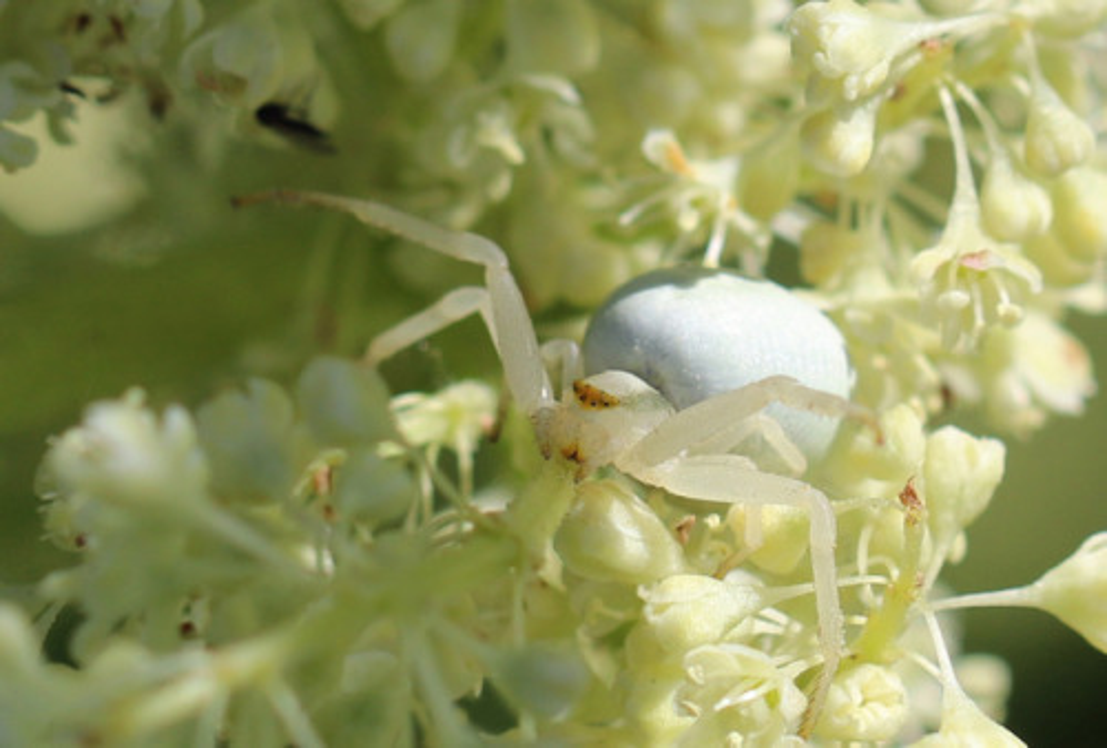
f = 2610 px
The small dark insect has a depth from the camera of three inches.
